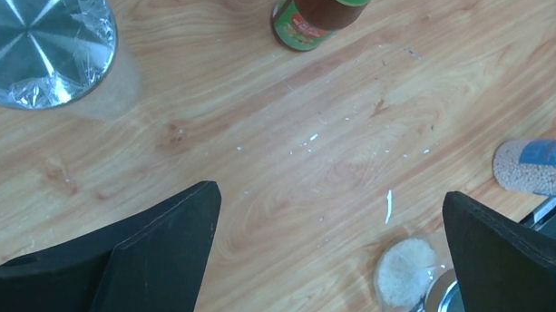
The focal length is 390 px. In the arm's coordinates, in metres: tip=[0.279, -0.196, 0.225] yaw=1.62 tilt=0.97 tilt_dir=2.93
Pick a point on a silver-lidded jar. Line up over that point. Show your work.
Silver-lidded jar: at (31, 46)
Where the gripper would land: (249, 173)
Gap right in the image ~ -0.117 m
Gap up in the image ~ 0.060 m
Image right, in the arm's axes = (cos(yaw), sin(yaw)) = (cos(1.62), sin(1.62)) = (-0.049, 0.999)
Image up, in the arm's axes = (-sin(yaw), cos(yaw)) = (-0.999, -0.049)
Move = gap right * image right + gap up * image up = -0.117 * (-0.049, 0.999) + 0.060 * (-0.999, -0.049) = (-0.054, -0.120) m
Target = tip + move = (0.279, -0.196) + (-0.054, -0.120) = (0.225, -0.316) m
Length of the move = sqrt((-0.054)**2 + (-0.120)**2) = 0.132 m
Lined up to begin with (within 0.02 m)? 0.132 >= 0.02, so no
